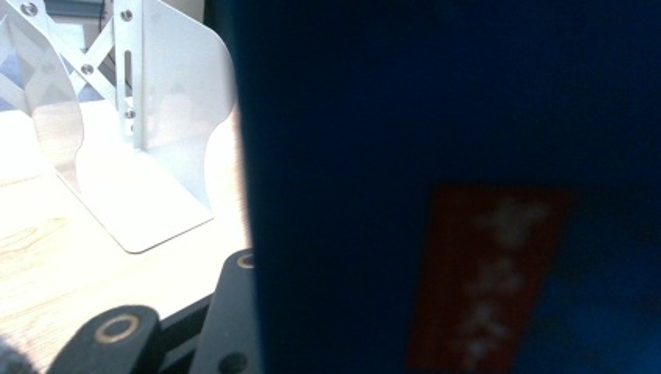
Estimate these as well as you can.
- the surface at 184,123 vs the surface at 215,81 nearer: the surface at 215,81
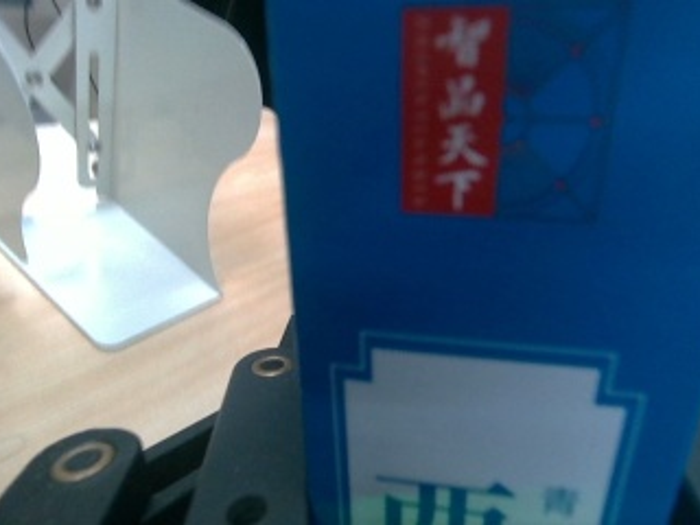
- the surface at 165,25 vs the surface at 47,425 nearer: the surface at 47,425
